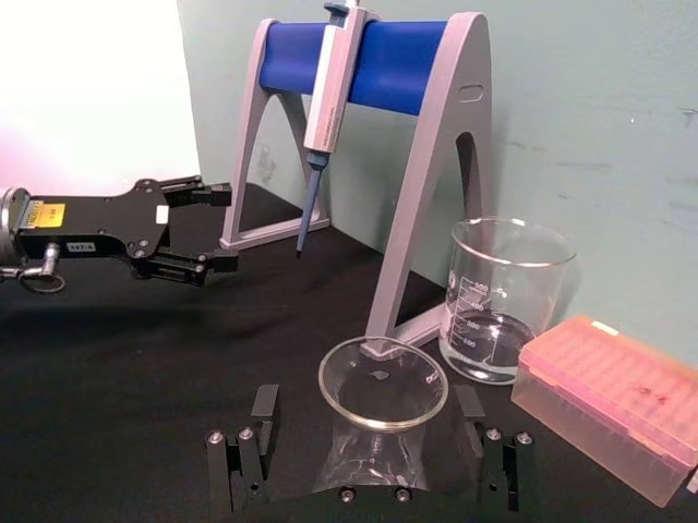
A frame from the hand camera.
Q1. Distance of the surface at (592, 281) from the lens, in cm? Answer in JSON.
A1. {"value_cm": 36.1}

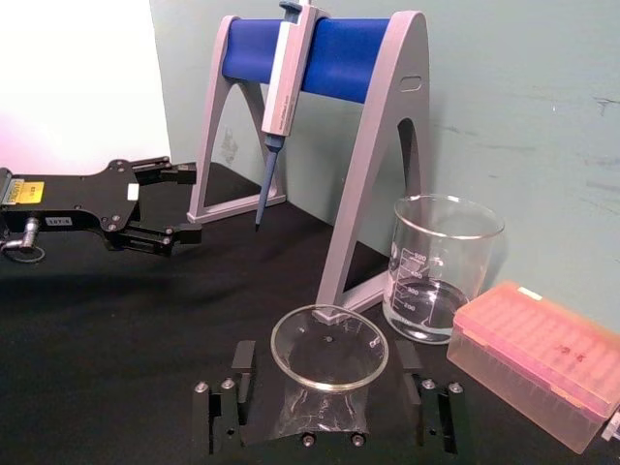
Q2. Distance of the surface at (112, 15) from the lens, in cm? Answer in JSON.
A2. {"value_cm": 85.0}

